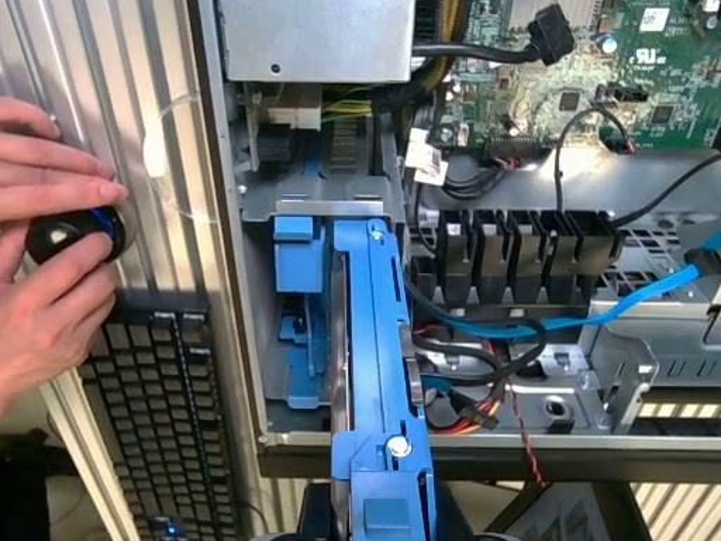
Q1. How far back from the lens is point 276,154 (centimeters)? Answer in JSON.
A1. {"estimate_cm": 23.4}

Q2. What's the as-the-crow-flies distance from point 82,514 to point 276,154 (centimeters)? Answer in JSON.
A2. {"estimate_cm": 237.7}

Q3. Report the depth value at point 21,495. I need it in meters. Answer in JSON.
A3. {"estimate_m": 1.863}

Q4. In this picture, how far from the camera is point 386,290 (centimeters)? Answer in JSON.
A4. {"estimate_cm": 18.0}

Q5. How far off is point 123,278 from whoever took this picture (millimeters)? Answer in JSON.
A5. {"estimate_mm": 449}

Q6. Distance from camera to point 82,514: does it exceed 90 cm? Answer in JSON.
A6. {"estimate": true}

